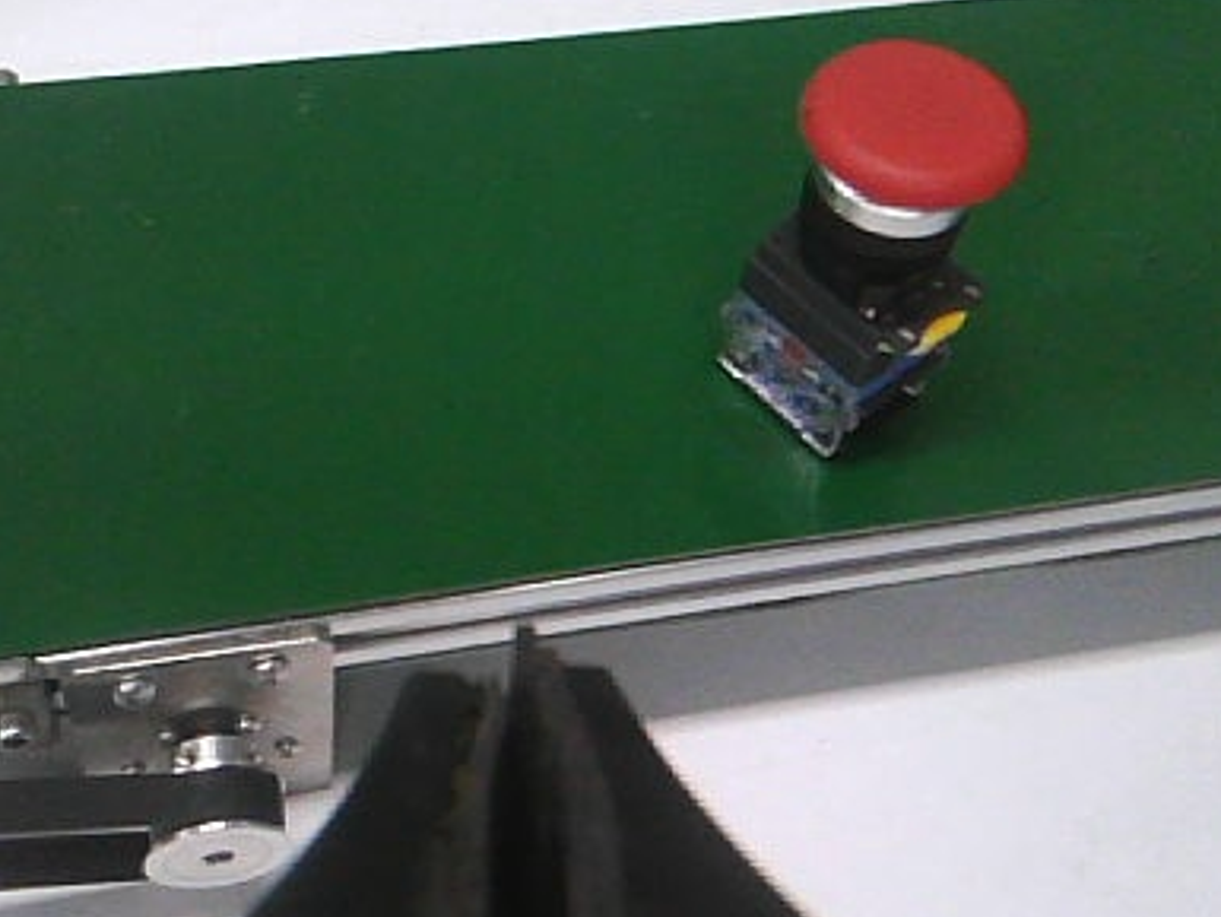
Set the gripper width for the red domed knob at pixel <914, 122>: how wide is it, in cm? 4
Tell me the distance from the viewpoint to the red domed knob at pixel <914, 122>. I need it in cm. 27
